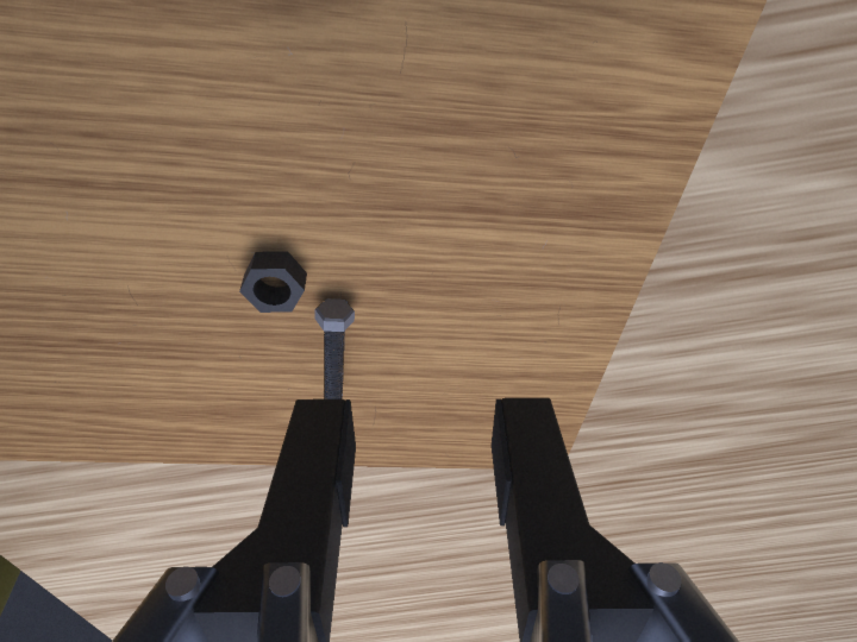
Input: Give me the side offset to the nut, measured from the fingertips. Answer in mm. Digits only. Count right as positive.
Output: -53
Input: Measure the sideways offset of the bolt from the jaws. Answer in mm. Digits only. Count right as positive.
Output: -34
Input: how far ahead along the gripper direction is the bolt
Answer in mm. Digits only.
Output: 88
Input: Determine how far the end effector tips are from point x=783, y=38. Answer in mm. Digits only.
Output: 154
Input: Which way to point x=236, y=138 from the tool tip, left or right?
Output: left
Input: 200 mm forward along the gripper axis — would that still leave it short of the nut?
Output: No.
